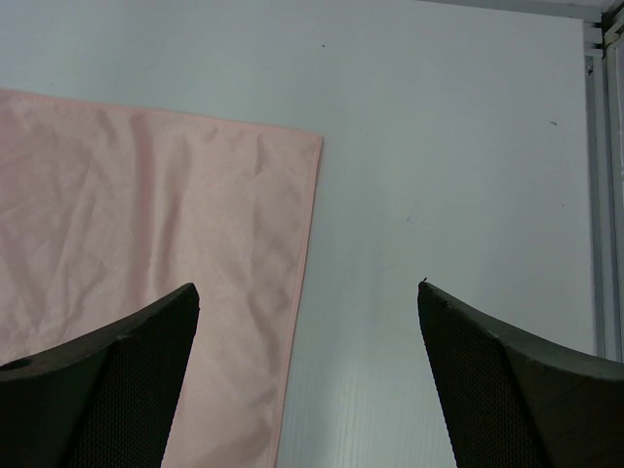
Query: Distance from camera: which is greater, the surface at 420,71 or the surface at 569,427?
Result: The surface at 420,71
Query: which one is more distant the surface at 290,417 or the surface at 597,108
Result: The surface at 597,108
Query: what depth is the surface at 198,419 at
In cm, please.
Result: 33.0 cm
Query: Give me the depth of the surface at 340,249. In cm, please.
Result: 36.4 cm
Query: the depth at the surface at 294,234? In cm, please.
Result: 36.6 cm
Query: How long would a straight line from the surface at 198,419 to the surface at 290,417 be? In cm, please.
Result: 8.0 cm
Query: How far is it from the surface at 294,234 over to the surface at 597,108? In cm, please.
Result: 34.5 cm
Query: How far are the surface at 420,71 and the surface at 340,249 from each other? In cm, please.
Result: 21.4 cm
